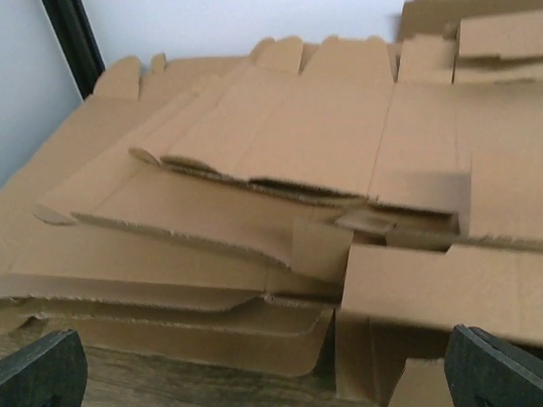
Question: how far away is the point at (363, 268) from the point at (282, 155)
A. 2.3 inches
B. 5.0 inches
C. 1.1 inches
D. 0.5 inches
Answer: B.

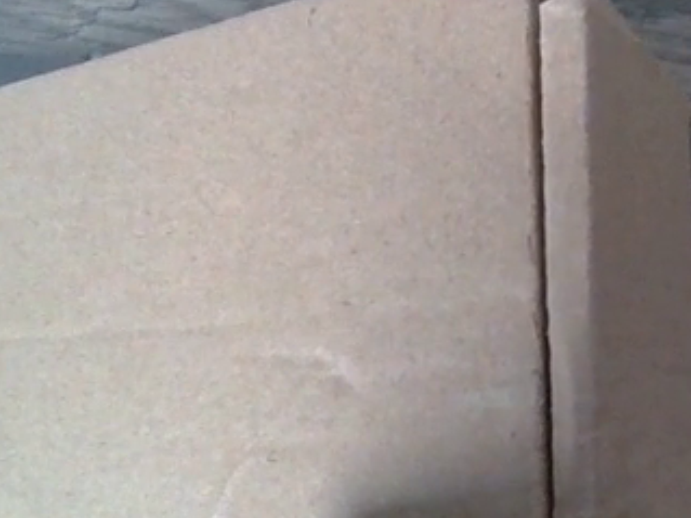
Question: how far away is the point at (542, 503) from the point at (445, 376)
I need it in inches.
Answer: 0.7 inches.

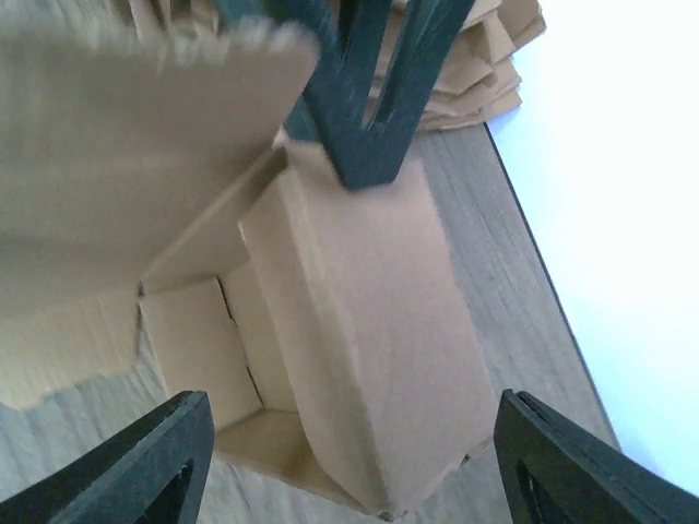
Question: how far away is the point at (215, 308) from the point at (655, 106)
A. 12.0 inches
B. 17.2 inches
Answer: B.

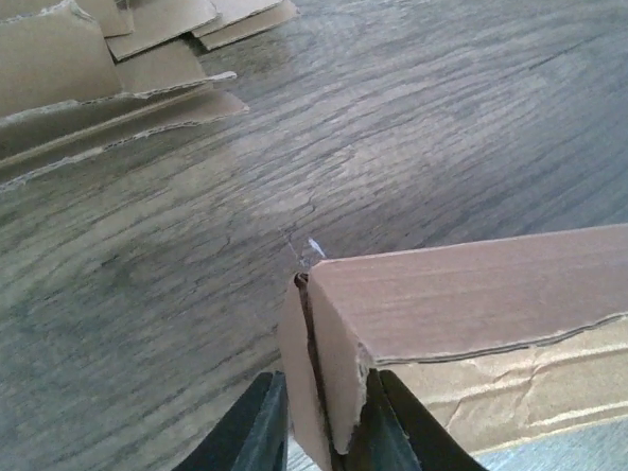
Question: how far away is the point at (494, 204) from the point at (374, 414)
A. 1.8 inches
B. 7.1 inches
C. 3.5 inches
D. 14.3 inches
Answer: B.

